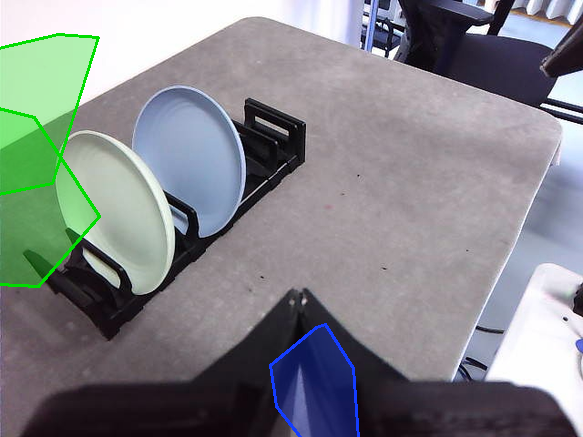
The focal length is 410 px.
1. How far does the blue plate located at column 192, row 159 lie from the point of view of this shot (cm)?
56.6 cm
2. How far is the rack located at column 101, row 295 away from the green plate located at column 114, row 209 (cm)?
10.4 cm
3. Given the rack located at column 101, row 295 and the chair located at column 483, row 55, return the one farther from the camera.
The chair
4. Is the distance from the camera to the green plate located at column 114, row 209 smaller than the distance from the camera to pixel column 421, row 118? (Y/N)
Y
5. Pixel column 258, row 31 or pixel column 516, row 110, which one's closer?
Pixel column 516, row 110
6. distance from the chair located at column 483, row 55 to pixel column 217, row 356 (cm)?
153.4 cm
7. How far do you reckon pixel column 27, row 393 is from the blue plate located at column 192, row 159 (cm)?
33.0 cm
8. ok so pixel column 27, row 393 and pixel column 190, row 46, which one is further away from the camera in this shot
Pixel column 190, row 46
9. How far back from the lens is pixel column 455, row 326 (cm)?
50.4 cm
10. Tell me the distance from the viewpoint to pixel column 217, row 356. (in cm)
47.2 cm
